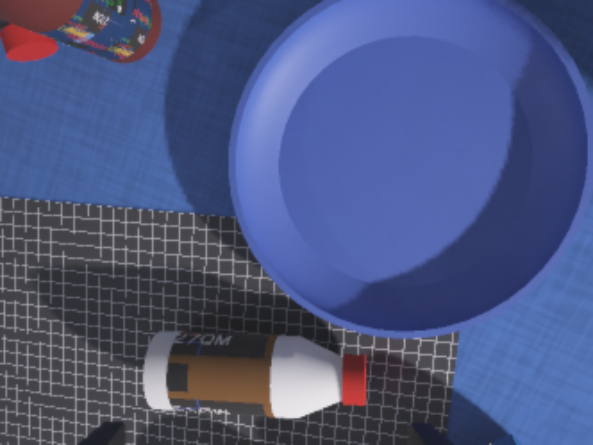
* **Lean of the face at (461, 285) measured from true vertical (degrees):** 59°
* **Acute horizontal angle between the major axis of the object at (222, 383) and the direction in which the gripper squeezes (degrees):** 2°
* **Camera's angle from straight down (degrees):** 11°
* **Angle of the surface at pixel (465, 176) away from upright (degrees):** 90°
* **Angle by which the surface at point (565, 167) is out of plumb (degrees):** 48°
